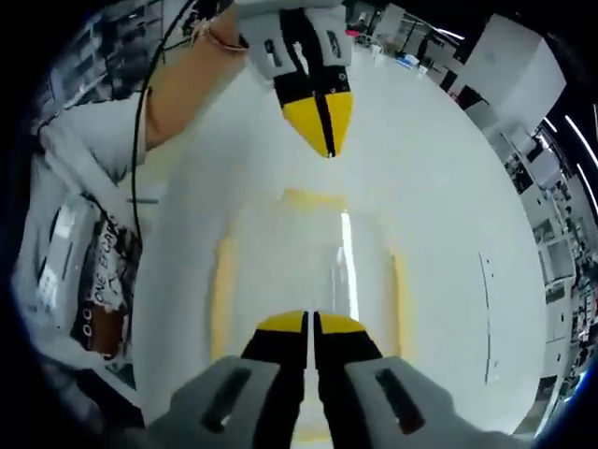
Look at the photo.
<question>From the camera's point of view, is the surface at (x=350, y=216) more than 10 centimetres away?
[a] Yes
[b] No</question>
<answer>a</answer>
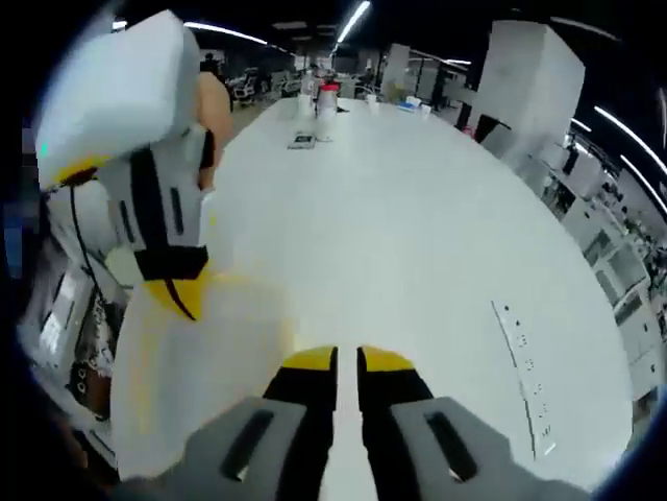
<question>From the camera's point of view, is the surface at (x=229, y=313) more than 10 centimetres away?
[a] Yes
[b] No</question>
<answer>a</answer>
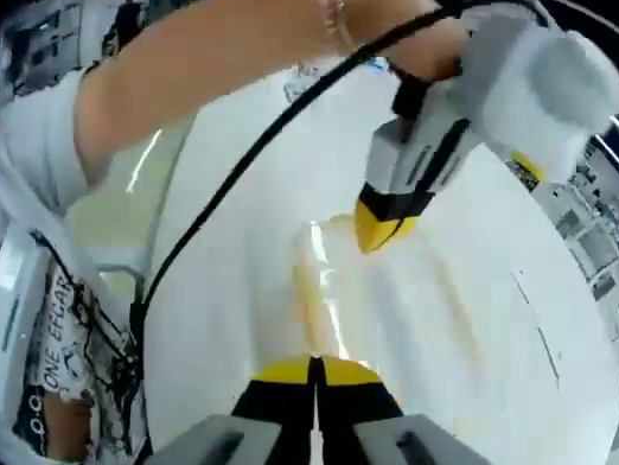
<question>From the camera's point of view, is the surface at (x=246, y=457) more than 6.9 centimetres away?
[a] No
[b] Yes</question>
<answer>a</answer>
